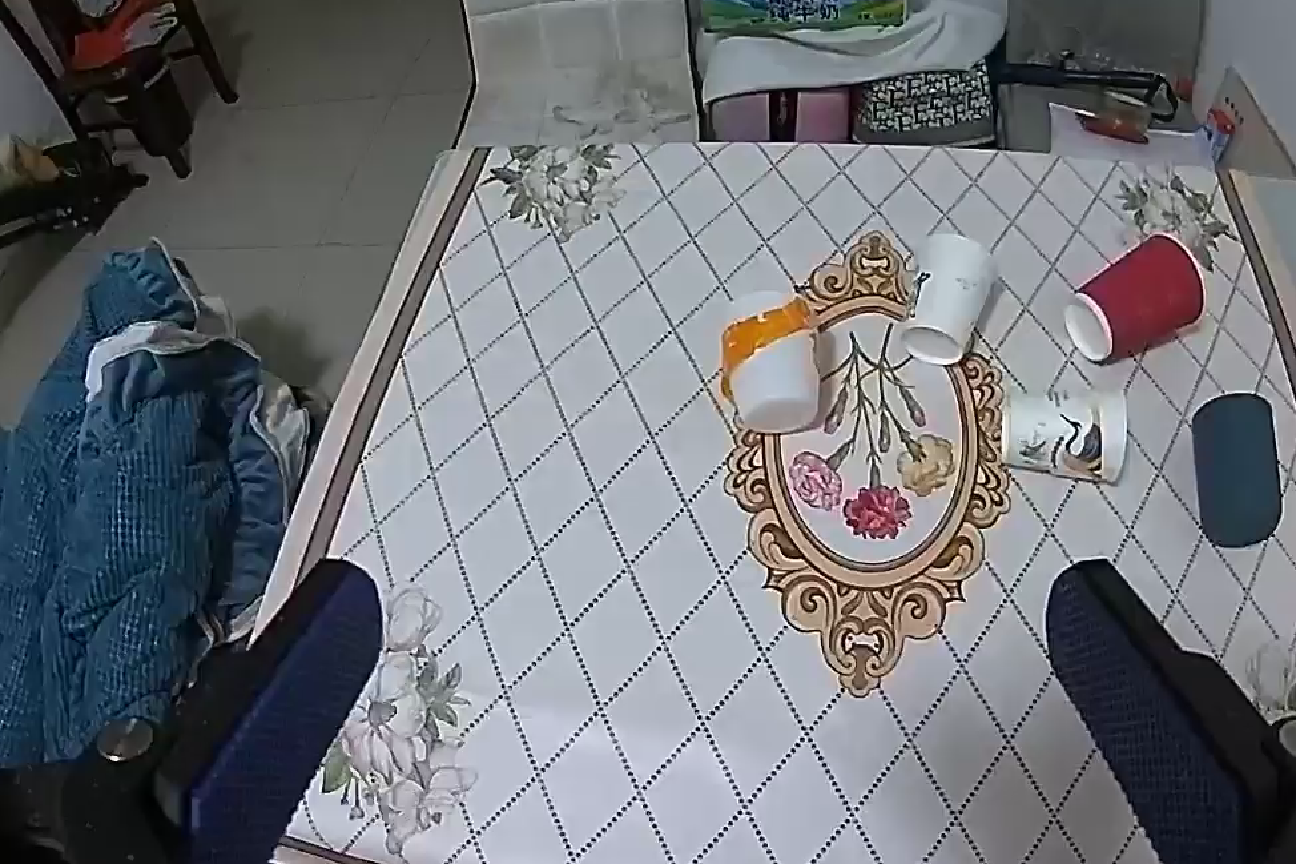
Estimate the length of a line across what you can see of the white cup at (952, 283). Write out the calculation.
True span ~ 9.8 cm
Opposite edges: (936, 364), (963, 235)
Span in the image = sqrt((963 - 936)**2 + (364 - 235)**2) = 132 px
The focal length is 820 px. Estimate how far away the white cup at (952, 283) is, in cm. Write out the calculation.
Depth = focal length * true span / span in the image = 820 * 9.8 / 132 = 60.9 cm
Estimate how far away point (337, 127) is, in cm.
197.3
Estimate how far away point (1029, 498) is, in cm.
51.8
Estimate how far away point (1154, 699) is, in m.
0.081
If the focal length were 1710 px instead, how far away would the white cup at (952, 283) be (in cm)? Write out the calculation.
Depth = focal length * true span / span in the image = 1710 * 9.8 / 132 = 127.0 cm
